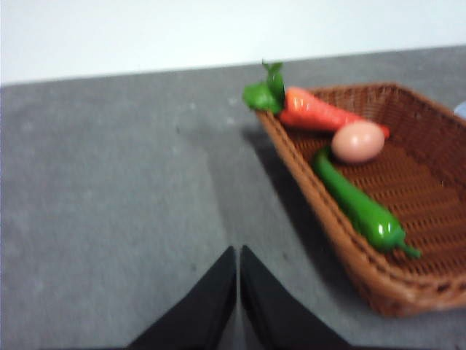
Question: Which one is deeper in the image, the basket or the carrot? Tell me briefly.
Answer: The more distant is the carrot.

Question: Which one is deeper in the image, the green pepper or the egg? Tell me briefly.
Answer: The more distant is the egg.

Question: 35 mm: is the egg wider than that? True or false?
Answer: true

